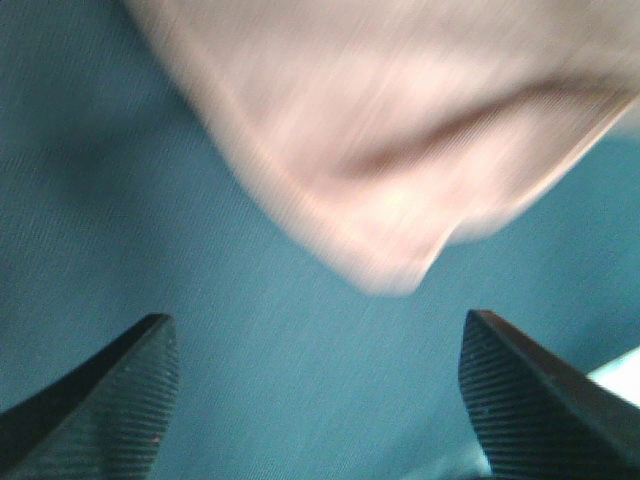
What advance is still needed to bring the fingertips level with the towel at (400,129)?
17.0 centimetres forward.
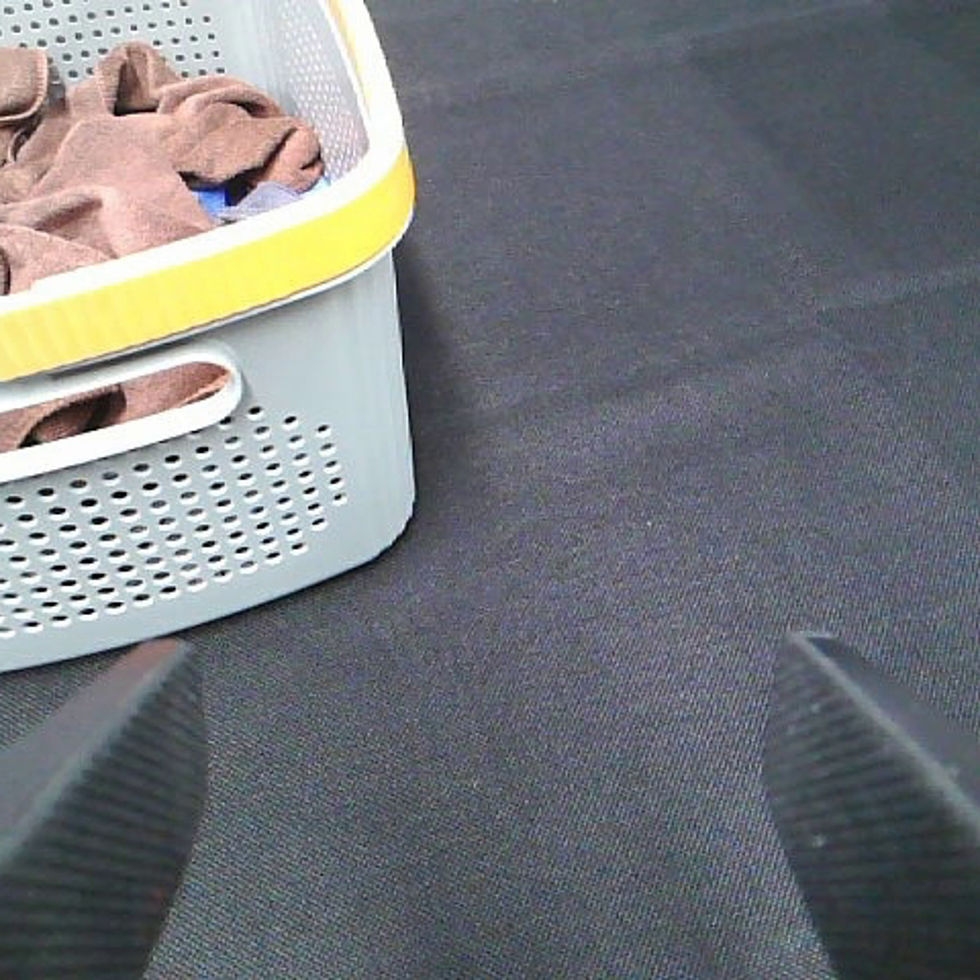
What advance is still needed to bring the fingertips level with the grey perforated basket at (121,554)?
22.3 centimetres forward.
